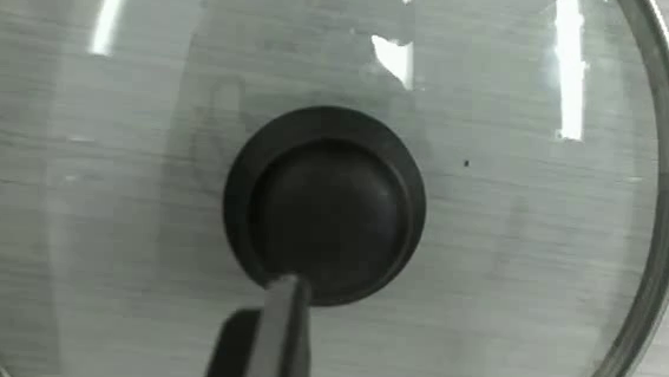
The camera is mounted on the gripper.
> Which of pixel <387, 197> and pixel <553, 161> is the camera farther from? Answer in a sentence.
In this photo, of pixel <387, 197> and pixel <553, 161>, the more distant one is pixel <553, 161>.
> how about pixel <448, 274>, is it farther than 40 centimeters from the camera
No
> How far off is pixel <522, 1> from whoever took this picture (centimetres)? Answer in a sentence.
Along the camera's viewing axis, pixel <522, 1> is 28.1 centimeters out.
> what is distance of pixel <45, 135> to the camera
Report lengths in centimetres. Answer in a sentence.
The camera is separated from pixel <45, 135> by 28.4 centimeters.
> Pixel <218, 92> is how far from the camera (centimetres)? Answer in a sentence.
The distance from the camera to pixel <218, 92> is 28.3 centimeters.
